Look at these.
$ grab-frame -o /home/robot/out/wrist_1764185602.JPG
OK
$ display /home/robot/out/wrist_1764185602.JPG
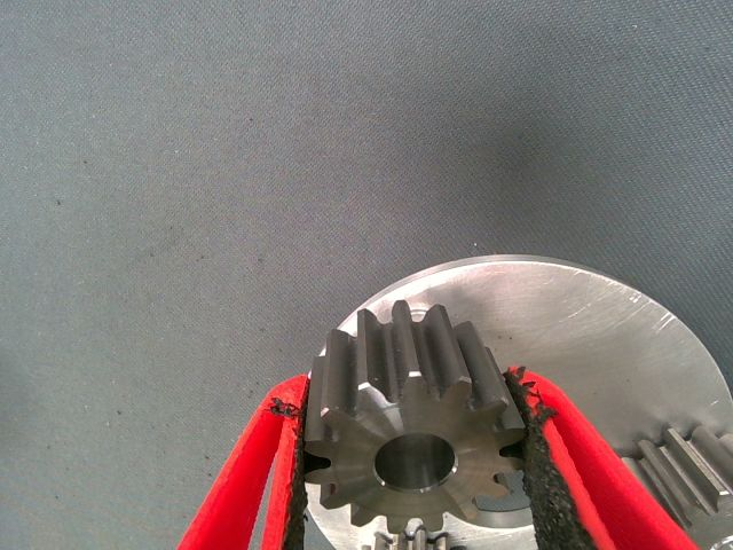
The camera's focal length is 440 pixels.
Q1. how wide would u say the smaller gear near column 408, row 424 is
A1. Approximately 4.0 centimeters

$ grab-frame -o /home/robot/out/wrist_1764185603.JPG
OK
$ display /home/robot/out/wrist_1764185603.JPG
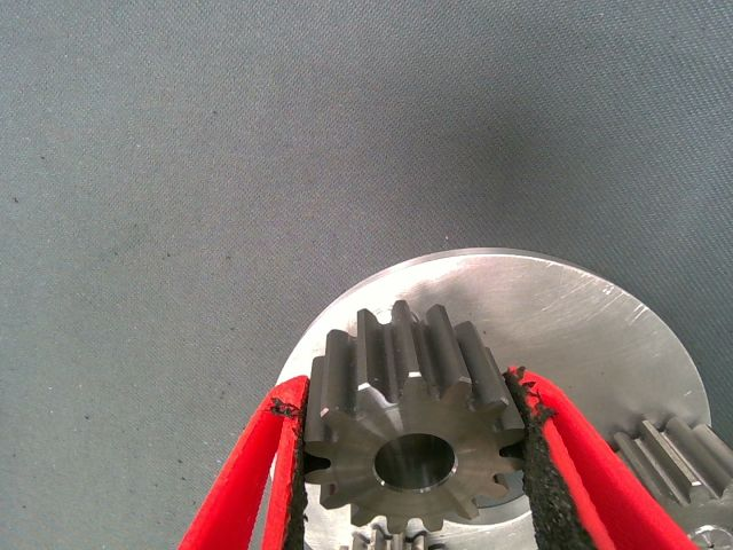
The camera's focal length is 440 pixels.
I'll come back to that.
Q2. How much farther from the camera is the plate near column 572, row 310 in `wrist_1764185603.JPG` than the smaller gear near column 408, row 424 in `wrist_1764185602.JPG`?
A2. 4.7 centimeters

